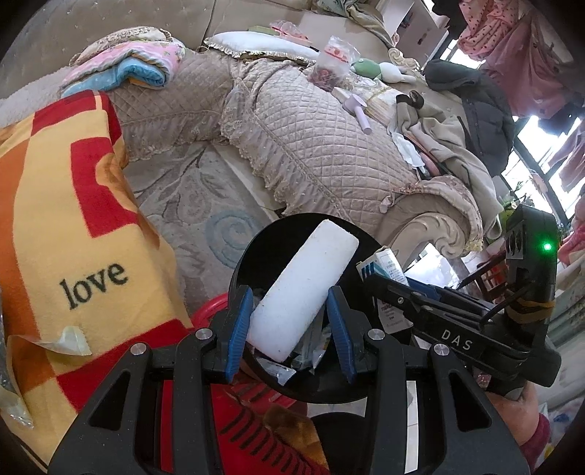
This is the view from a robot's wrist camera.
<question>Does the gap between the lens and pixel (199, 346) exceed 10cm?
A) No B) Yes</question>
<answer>A) No</answer>
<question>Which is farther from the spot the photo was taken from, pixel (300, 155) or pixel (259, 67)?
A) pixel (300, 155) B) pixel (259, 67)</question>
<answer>B) pixel (259, 67)</answer>
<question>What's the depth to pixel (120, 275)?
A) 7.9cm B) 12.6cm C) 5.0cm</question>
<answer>B) 12.6cm</answer>
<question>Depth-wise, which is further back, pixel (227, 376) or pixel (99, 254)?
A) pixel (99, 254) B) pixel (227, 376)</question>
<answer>A) pixel (99, 254)</answer>
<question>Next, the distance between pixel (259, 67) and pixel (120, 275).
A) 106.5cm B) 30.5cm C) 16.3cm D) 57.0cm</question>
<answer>A) 106.5cm</answer>
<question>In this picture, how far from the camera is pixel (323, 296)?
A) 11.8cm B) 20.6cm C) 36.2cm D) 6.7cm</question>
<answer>A) 11.8cm</answer>
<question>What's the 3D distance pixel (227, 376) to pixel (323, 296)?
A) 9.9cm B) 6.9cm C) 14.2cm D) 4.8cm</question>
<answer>B) 6.9cm</answer>
